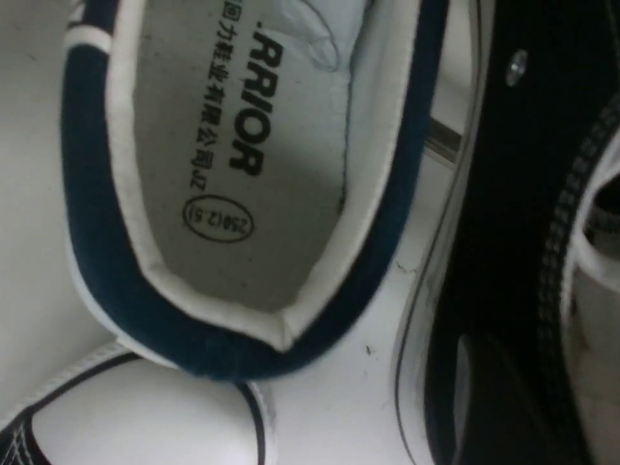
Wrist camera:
In camera coordinates, point column 55, row 341 has a depth of 0.208m.
The camera depth at point column 407, row 446 is 0.234m.
Of point column 26, row 394 and point column 449, row 139, the more remote from the camera is point column 449, row 139.
A straight line from point column 382, row 252 to point column 55, row 341 would be 0.152m long.
The range from the camera to point column 449, row 159 is 0.254m.
The z-distance from the camera to point column 383, row 240 is 0.101m.
Point column 382, row 252 appears at a camera distance of 0.100m.
